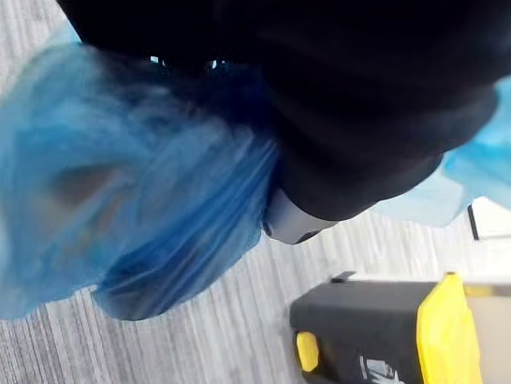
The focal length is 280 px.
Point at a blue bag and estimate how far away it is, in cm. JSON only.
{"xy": [115, 173], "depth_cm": 7.9}
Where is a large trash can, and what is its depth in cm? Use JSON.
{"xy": [377, 343], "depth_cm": 72.7}
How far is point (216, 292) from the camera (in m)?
0.746
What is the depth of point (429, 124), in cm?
6.3
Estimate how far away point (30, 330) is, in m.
0.479
